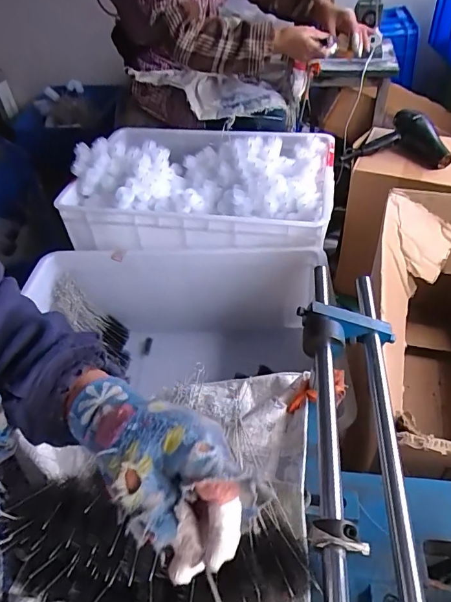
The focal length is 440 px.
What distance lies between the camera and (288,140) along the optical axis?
44.31 inches

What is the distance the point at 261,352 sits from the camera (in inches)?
41.92

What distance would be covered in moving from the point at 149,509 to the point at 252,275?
0.734 metres

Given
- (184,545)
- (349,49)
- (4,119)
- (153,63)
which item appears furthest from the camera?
(4,119)

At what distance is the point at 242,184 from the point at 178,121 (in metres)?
0.464

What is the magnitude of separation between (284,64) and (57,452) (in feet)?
3.776

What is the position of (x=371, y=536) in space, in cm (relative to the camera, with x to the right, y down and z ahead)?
(13.0, 20.8, 39.8)

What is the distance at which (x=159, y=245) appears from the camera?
3.199ft

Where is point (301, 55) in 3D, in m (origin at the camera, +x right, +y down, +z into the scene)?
(0.196, -0.635, 1.125)

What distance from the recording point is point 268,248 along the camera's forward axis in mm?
922

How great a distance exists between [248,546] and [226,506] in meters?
0.153

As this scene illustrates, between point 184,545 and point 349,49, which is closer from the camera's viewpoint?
point 184,545

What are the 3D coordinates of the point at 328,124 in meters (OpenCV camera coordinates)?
(0.347, -0.595, 1.471)

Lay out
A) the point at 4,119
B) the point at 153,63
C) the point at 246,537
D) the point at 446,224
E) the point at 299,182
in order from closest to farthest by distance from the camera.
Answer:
the point at 246,537
the point at 446,224
the point at 299,182
the point at 153,63
the point at 4,119

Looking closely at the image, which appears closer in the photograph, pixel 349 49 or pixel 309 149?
pixel 309 149

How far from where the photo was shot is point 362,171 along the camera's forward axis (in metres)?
1.189

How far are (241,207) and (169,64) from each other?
57.3 cm

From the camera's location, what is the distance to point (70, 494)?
36.3cm

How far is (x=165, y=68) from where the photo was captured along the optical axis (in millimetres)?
1291

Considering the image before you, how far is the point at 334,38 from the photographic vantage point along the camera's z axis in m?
1.108

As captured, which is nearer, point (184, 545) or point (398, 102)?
point (184, 545)

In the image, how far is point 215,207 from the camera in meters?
1.050

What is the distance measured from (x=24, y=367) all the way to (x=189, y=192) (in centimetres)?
75.9
